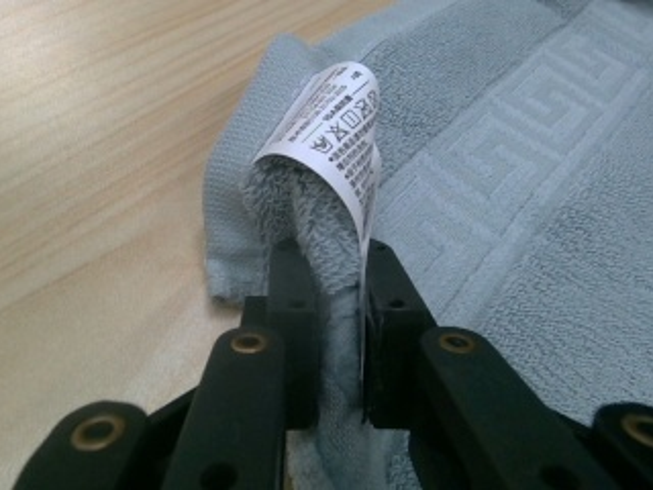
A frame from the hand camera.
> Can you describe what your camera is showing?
My black gripper jaws are pinching a folded part of a grey-blue towel with a white printed tag, on a light wood-grain surface.
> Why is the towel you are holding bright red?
The towel isn't red; it's grey-blue.
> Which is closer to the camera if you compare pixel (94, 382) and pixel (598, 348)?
pixel (94, 382)
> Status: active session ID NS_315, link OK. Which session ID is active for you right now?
NS_315
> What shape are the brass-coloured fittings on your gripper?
They are round rings.
